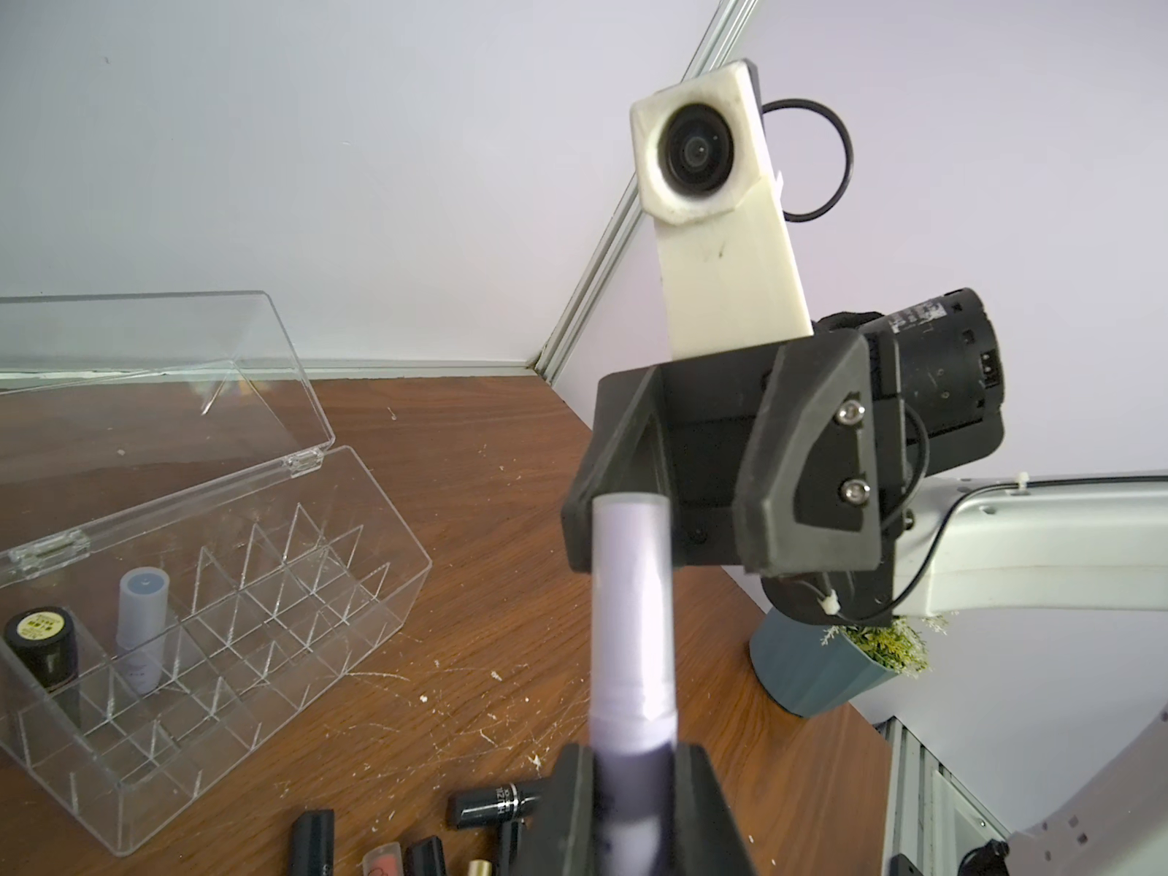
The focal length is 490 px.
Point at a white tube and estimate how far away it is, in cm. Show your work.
Position in the image: (634, 722)
Edges: (590, 684), (674, 684)
Apparent size = 674 − 590 = 84 px
Real size ≈ 1.5 cm
Distance = focal length × real size / apparent size = 490 × 1.5 / 84 = 8.8 cm
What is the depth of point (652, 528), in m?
0.095
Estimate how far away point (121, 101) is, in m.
0.322
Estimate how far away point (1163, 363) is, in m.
0.459
